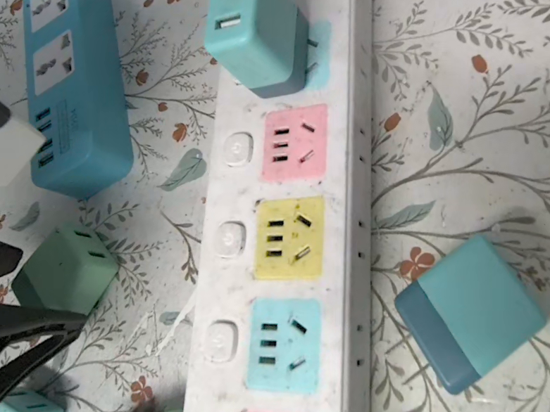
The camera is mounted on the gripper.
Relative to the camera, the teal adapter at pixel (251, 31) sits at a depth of 191 mm.
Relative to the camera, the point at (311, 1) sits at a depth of 235 mm.
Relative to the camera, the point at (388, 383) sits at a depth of 212 mm.
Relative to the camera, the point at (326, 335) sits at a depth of 199 mm.
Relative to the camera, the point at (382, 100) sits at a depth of 239 mm.
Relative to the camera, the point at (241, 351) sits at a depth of 218 mm.
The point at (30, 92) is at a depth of 334 mm.
